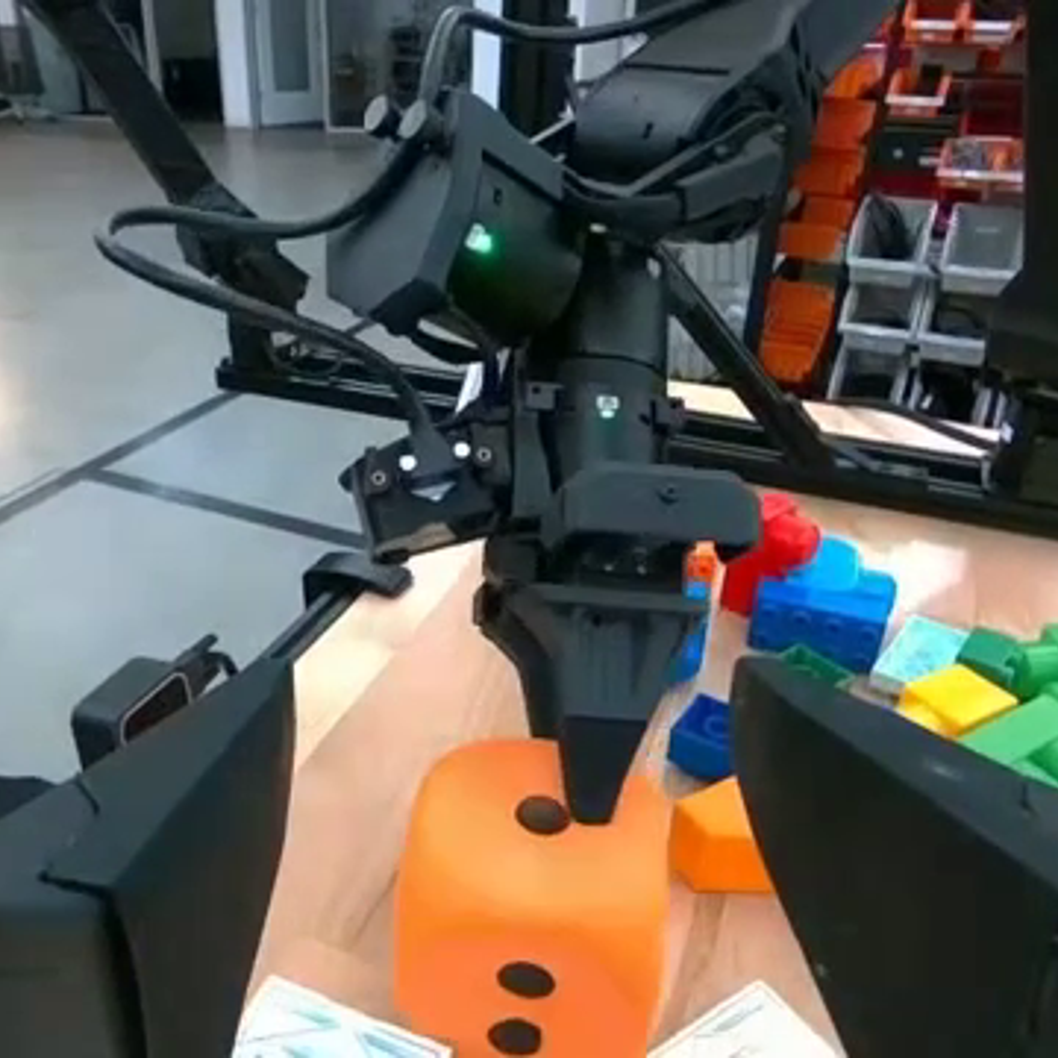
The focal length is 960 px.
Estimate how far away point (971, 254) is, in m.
1.92
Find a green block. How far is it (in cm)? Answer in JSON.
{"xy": [988, 648], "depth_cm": 45.1}
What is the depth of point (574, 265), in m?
0.32
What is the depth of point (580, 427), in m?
0.32
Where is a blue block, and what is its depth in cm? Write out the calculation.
Position in the image: (827, 606)
Edge pixels: (759, 585), (887, 615)
Apparent size = √((887 − 759)² + (615 − 585)²) = 131 px
True size ≈ 6.3 cm
Depth = focal length × true size ÷ apparent size = 960 × 6.3 ÷ 131 = 46.2 cm
